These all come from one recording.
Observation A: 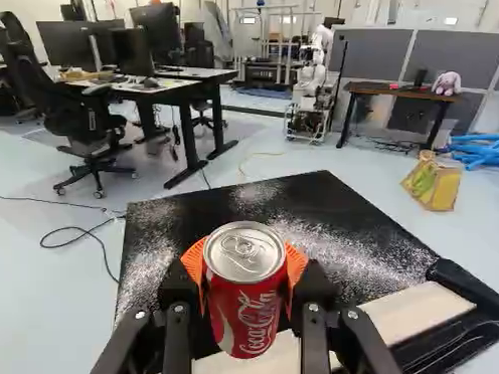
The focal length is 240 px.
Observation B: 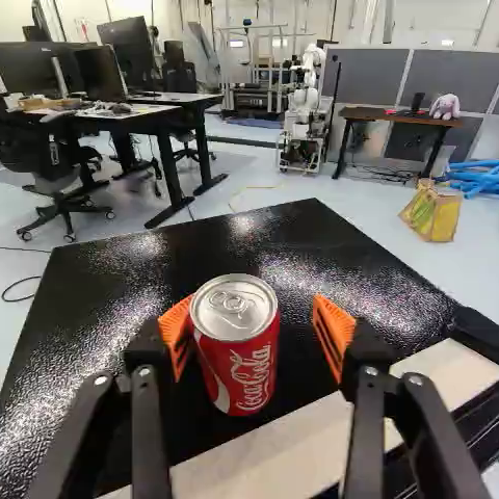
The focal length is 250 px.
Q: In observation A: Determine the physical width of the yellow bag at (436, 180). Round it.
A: The yellow bag at (436, 180): about 0.4 metres.
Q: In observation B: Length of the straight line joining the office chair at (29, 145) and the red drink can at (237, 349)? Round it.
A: 2.0 metres
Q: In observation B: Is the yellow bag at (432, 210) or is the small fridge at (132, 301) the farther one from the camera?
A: The farther one is the yellow bag.
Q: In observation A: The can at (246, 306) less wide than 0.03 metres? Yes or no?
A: no
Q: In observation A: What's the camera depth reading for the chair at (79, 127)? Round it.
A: The chair at (79, 127) sits about 1.7 metres away.
